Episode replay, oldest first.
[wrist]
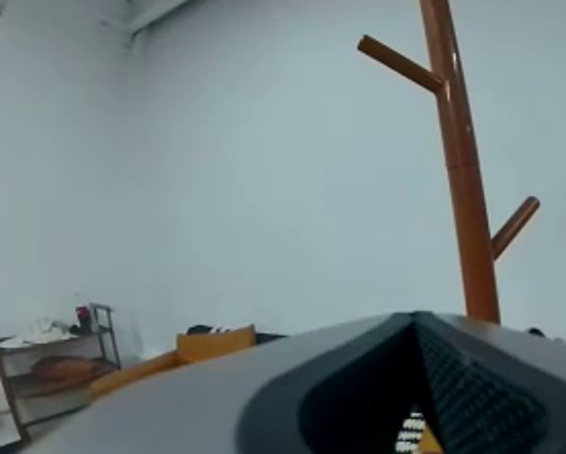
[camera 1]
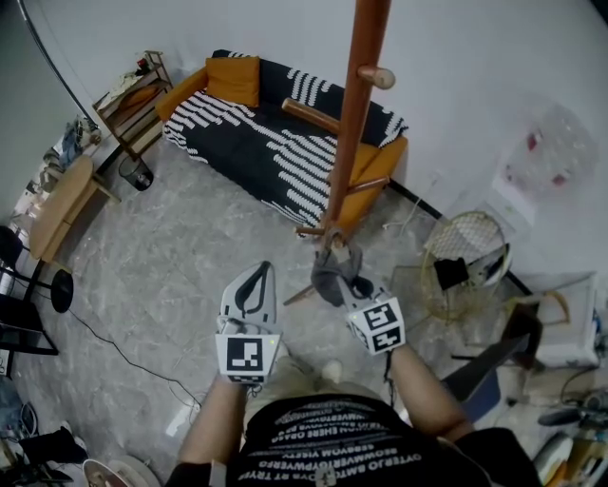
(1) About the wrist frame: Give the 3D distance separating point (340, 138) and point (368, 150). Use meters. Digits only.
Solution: 0.15
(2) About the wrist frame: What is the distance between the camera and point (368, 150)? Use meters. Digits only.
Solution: 1.24
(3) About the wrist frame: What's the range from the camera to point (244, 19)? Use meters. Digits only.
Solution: 1.66
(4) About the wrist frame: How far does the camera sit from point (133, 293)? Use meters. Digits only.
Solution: 2.28
